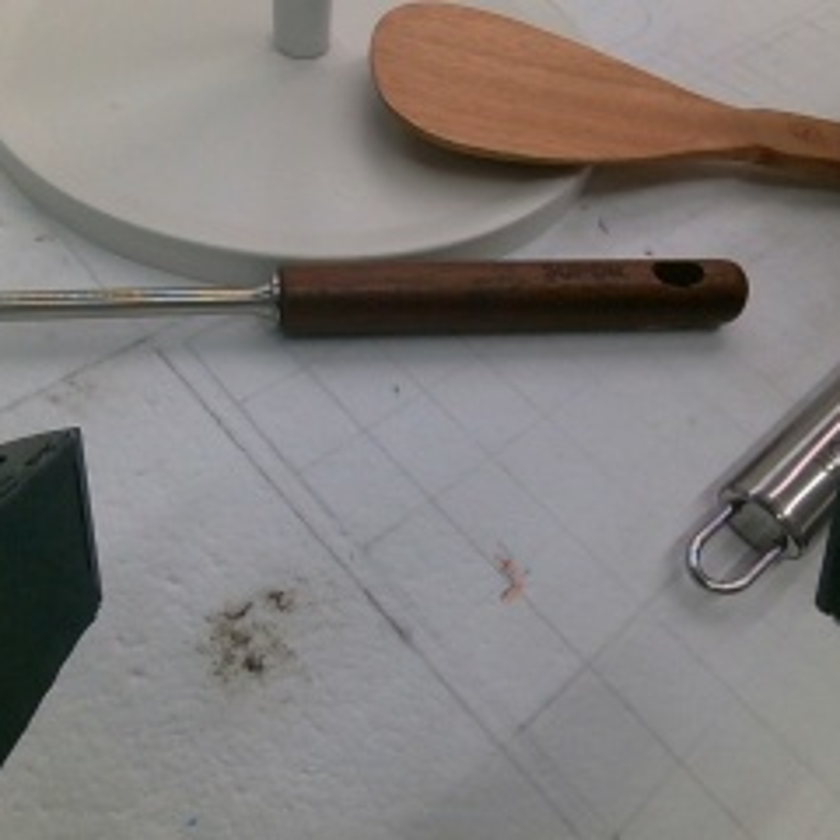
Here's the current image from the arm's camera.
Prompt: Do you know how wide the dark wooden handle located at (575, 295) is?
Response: I'd estimate 1.7 centimeters.

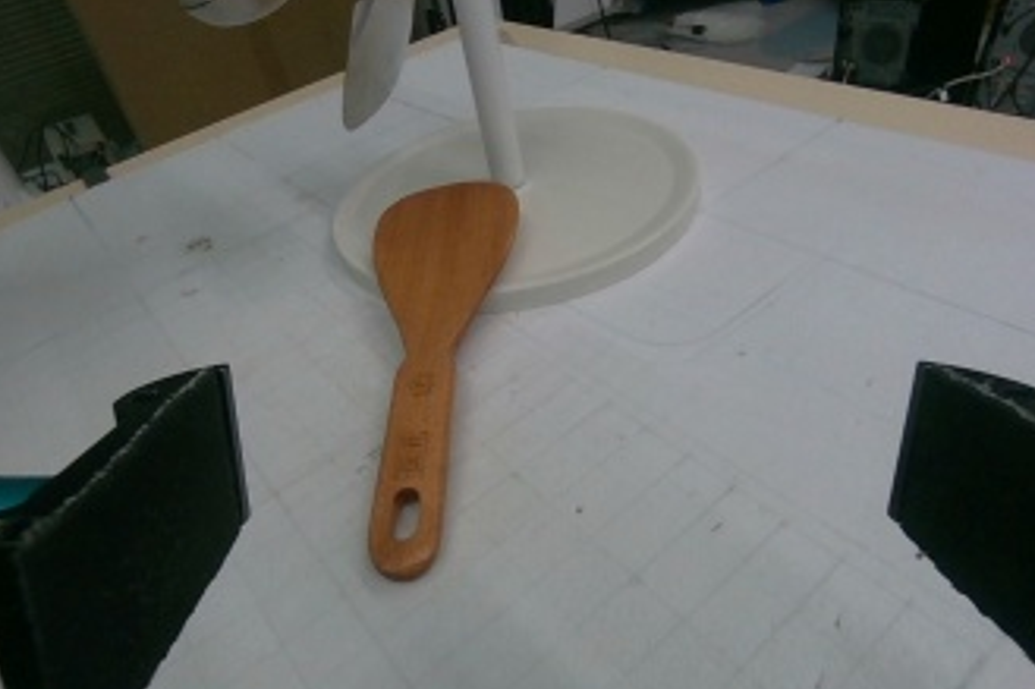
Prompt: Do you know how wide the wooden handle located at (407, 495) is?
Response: I'd estimate 2.3 centimeters.

